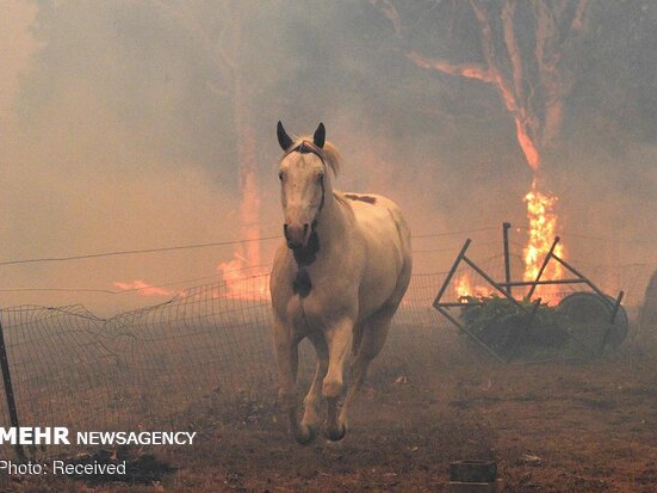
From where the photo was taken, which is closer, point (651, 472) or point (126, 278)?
point (651, 472)

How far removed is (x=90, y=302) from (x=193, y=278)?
4387mm

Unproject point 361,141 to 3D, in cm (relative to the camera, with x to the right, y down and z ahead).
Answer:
(174, -546, 4986)

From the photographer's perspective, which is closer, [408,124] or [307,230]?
[307,230]

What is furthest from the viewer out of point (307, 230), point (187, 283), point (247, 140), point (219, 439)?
point (247, 140)

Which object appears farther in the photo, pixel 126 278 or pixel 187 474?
pixel 126 278

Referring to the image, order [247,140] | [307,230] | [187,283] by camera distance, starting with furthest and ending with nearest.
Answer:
[247,140] → [187,283] → [307,230]

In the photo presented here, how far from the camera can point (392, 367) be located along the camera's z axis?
55.2ft

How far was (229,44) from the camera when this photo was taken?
158 ft

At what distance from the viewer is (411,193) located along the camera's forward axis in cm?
5041

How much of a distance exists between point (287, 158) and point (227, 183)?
3871cm

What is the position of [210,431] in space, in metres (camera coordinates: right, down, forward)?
(-1.46, 2.28, 11.88)

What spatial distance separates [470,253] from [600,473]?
3724 centimetres

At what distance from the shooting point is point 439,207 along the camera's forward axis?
50172mm

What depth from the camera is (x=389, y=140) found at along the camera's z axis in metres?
50.1

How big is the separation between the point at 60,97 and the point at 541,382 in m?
38.7

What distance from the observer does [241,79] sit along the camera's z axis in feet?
156

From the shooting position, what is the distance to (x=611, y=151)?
144 feet

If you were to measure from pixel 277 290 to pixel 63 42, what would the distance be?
4300 centimetres

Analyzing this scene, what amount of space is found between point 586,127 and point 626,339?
23294 millimetres

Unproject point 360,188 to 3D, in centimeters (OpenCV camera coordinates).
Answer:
(164, -298, 4889)

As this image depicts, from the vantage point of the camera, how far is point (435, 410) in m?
13.8

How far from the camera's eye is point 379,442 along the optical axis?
1103cm
